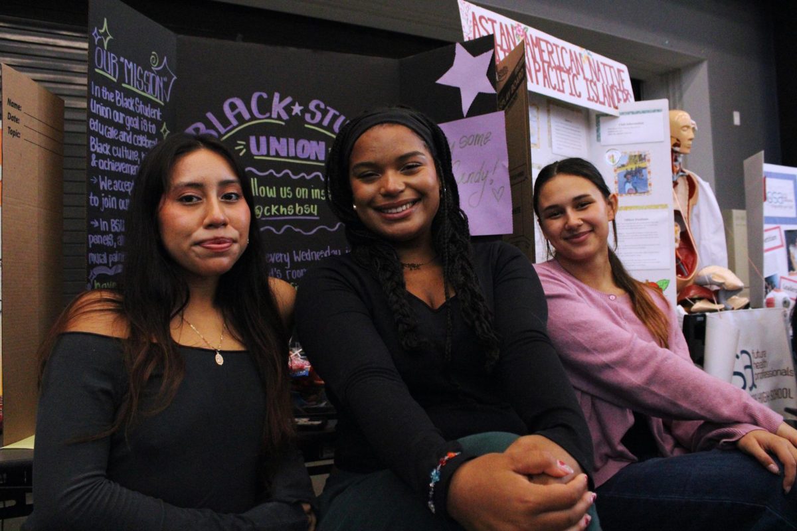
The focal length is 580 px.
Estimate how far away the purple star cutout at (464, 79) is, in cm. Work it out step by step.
Edge pixels: (462, 46), (463, 115)
Real size ≈ 26.8 cm
Apparent size = √((463 − 462)² + (115 − 46)²) = 69 px
Depth = focal length × real size / apparent size = 580 × 26.8 / 69 = 225.3 cm
